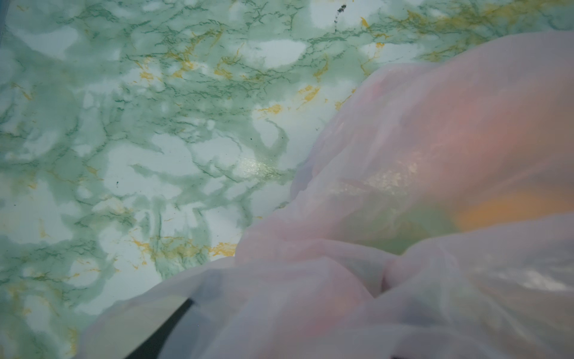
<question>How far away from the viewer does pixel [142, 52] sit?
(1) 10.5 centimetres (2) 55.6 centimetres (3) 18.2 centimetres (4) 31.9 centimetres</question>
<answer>3</answer>
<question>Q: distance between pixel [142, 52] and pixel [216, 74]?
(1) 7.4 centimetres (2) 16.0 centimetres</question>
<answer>1</answer>
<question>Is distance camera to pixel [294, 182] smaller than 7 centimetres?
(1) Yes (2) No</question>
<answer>2</answer>
